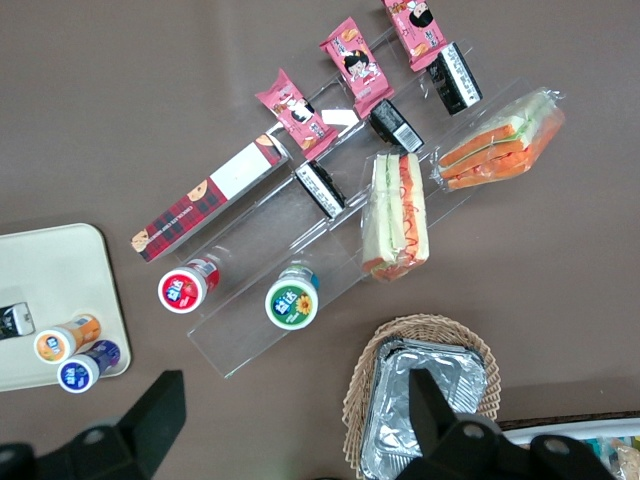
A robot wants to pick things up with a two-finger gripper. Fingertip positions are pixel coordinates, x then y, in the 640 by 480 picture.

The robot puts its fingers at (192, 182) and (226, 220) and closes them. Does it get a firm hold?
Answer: Yes

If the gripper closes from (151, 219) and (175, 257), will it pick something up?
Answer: No

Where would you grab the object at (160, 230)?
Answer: [[198, 181], [226, 217]]

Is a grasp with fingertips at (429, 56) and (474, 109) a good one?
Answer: No

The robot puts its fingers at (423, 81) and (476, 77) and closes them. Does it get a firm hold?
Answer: Yes

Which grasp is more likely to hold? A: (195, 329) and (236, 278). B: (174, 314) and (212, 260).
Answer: B

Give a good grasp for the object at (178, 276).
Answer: [[173, 261], [206, 308]]

